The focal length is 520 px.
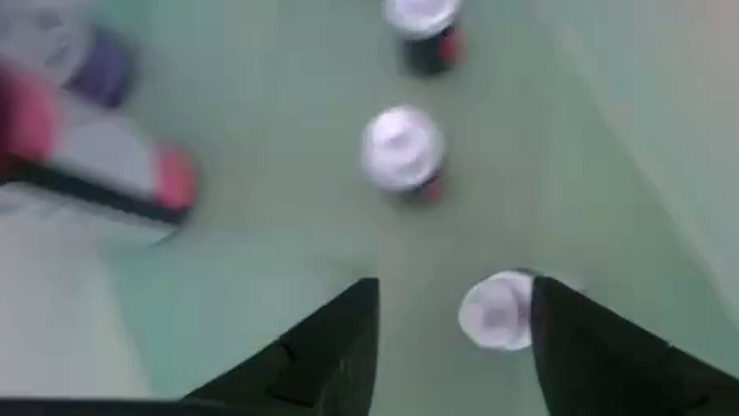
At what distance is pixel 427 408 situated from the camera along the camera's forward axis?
15.0cm

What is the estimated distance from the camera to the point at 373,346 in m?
0.095

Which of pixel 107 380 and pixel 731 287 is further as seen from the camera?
pixel 107 380

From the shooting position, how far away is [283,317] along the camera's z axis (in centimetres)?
16.4

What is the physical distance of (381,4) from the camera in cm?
17.8

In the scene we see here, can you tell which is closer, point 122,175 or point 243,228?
point 122,175

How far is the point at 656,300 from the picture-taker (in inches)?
5.62

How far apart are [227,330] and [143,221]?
42 mm

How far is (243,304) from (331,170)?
0.051 metres

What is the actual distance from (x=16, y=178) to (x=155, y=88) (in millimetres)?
86

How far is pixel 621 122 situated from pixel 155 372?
0.166 meters

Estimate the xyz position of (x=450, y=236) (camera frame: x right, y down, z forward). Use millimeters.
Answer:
(25, 9, 158)

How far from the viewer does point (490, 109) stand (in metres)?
0.163

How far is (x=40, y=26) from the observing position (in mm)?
144

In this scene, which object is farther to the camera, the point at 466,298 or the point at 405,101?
the point at 405,101

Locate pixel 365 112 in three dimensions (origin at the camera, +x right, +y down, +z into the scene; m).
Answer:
(-0.001, -0.031, 0.171)

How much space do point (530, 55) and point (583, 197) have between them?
0.049 m

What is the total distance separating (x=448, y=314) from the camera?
0.154 meters

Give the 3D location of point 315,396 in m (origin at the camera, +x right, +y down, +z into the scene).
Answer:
(-0.006, 0.022, 0.061)

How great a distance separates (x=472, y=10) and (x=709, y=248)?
10.5 centimetres

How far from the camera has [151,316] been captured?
0.173m
